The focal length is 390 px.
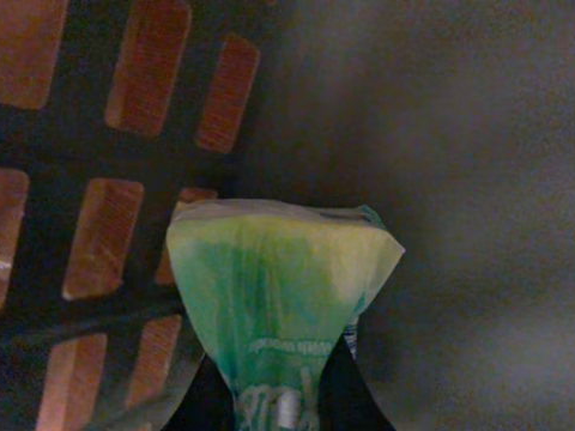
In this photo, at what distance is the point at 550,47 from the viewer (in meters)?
0.078

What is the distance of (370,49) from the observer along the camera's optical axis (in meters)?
0.093

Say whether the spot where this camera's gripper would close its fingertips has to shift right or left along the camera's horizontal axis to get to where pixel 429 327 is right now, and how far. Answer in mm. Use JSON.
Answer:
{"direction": "right", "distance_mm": 36}

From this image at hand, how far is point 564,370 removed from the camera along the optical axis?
81 millimetres

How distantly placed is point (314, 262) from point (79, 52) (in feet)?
0.184

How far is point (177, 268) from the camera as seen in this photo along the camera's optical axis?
77 mm

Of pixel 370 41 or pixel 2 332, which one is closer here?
pixel 2 332

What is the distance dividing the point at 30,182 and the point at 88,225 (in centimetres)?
1.4

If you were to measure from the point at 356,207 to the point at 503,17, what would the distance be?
0.167 feet

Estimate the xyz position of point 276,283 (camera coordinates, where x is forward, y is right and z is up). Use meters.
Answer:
(0.076, -0.002, -0.013)

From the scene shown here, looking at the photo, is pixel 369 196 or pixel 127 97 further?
pixel 369 196

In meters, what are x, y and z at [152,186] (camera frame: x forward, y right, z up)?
(0.085, -0.030, 0.006)

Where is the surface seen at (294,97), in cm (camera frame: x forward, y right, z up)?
(10.0, 0.2, 3.0)

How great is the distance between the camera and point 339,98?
9.6 centimetres

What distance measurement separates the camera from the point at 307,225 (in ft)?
0.253

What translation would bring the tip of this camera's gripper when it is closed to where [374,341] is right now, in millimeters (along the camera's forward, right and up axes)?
(2, 24, 2)

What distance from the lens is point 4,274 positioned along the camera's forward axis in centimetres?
6.7

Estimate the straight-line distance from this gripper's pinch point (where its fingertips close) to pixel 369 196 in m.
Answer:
0.044

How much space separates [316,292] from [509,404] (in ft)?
0.171

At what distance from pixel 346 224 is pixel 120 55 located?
0.054 meters

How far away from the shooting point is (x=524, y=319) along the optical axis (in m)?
0.083

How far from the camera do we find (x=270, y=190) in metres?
0.105

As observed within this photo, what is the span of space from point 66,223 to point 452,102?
8.4cm

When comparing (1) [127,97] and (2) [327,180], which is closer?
(1) [127,97]
